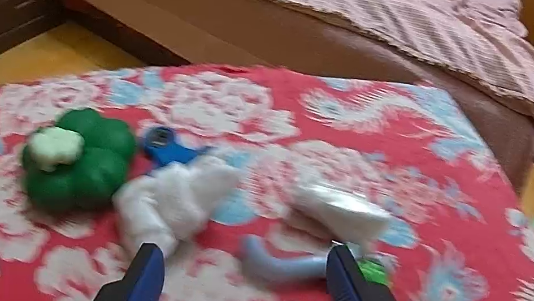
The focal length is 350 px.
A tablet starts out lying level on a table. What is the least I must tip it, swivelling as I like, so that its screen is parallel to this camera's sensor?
46°
